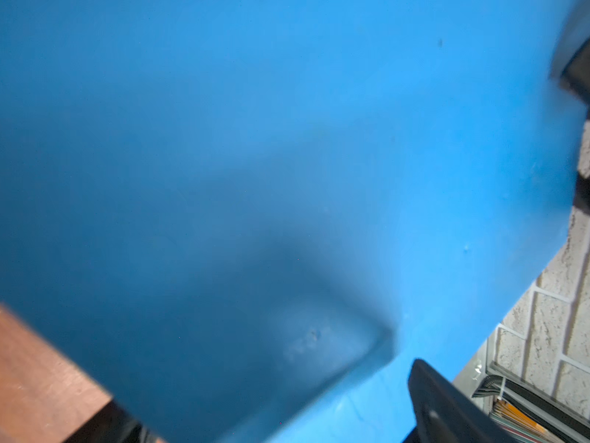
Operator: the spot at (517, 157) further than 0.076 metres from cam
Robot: yes
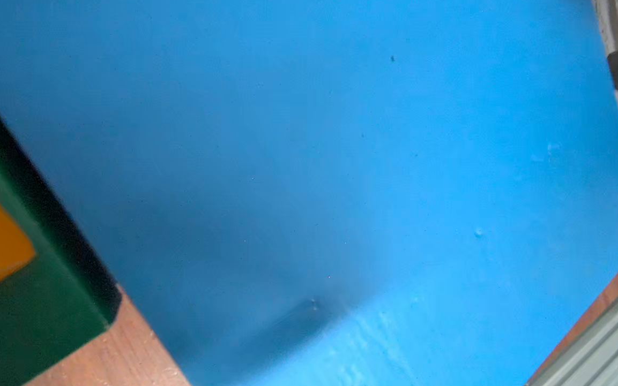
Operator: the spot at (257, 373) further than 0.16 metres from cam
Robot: no
